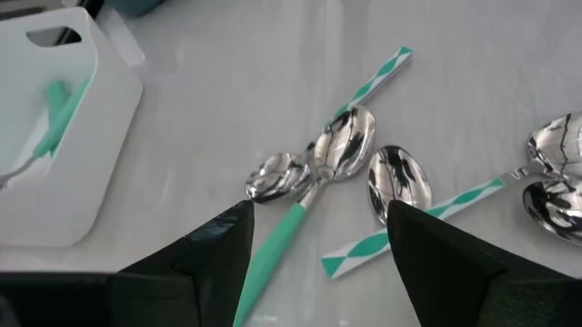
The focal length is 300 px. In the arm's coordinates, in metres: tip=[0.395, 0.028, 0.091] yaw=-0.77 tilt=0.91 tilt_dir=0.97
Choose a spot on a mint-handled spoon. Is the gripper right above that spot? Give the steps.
Mint-handled spoon: at (300, 213)
Spot straight below the gripper: (339, 265)
Offset right in the image ≈ -0.023 m
Offset up in the image ≈ 0.036 m
Image right, in the arm's axes = (cos(yaw), sin(yaw)) = (cos(-0.77), sin(-0.77)) = (0.718, -0.696)
Image up, in the arm's axes = (-sin(yaw), cos(yaw)) = (0.696, 0.718)
Move = offset right × image right + offset up × image up = -0.023 × (0.718, -0.696) + 0.036 × (0.696, 0.718) = (0.009, 0.042) m
New position = tip + move = (0.395, 0.028) + (0.009, 0.042) = (0.404, 0.070) m
Length of the move = √(0.009² + 0.042²) = 0.043 m
Lined up (within 0.02 m)? 0.043 ≥ 0.02, so no
